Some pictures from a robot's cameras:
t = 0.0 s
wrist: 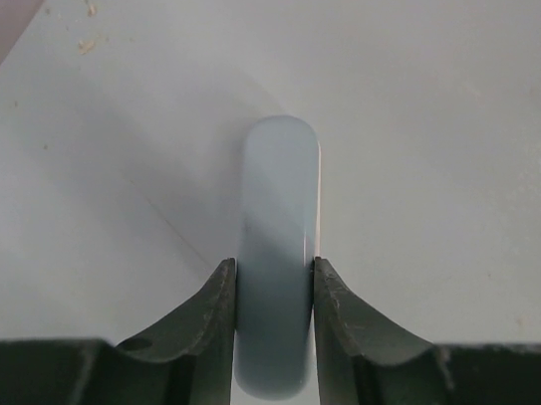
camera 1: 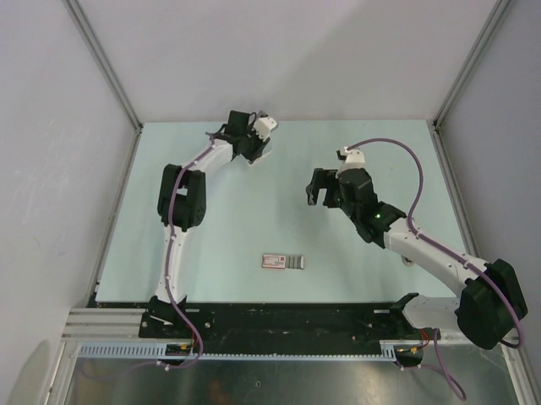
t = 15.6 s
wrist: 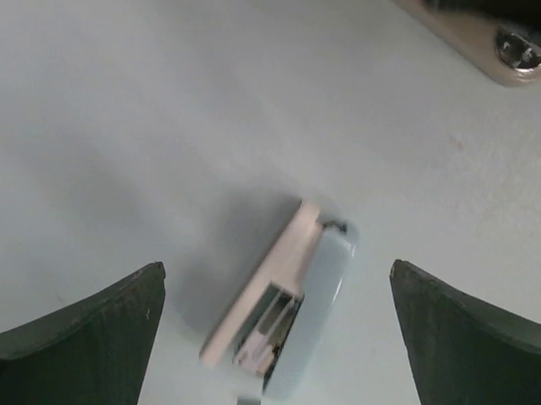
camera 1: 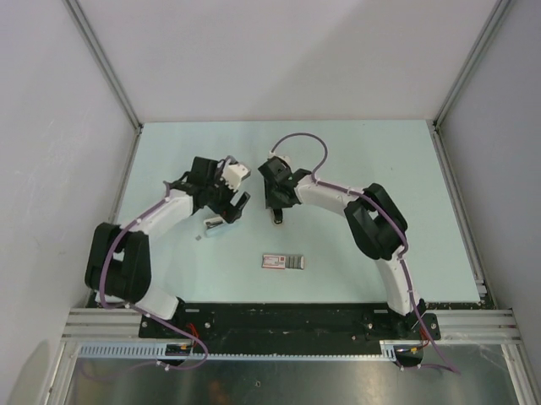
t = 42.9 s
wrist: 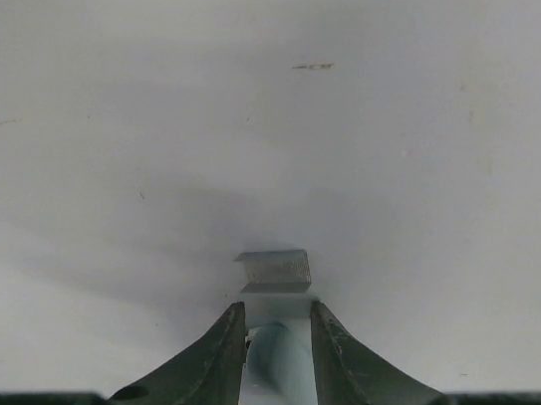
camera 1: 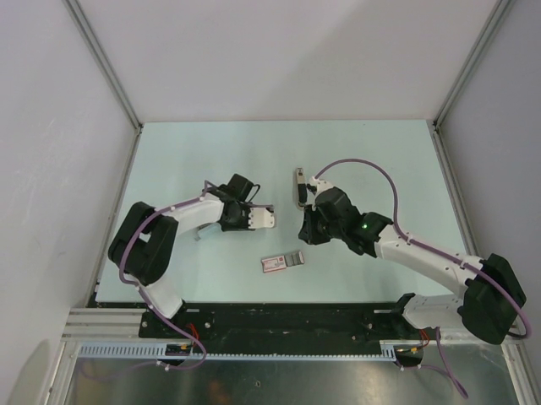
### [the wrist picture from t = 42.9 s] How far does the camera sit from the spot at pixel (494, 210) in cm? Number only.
10.6

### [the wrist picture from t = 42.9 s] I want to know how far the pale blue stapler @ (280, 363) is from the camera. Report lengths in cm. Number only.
13.4

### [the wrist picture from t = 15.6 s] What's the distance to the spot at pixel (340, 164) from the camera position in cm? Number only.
20.5

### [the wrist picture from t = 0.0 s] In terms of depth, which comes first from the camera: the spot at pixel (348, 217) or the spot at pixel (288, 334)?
spot at pixel (288, 334)

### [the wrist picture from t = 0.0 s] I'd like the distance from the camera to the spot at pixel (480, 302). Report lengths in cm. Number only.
15.2

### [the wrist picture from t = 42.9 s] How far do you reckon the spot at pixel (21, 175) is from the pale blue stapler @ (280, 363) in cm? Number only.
13.3

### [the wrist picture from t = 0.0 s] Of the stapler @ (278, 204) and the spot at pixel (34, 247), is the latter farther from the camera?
Yes

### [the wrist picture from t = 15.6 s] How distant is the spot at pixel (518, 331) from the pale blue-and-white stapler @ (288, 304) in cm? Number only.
15.2

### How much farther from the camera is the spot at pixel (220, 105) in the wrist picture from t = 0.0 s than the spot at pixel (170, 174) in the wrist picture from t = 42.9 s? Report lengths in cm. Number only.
4.0

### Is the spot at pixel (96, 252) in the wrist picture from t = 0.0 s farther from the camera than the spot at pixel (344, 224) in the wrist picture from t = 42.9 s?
Yes

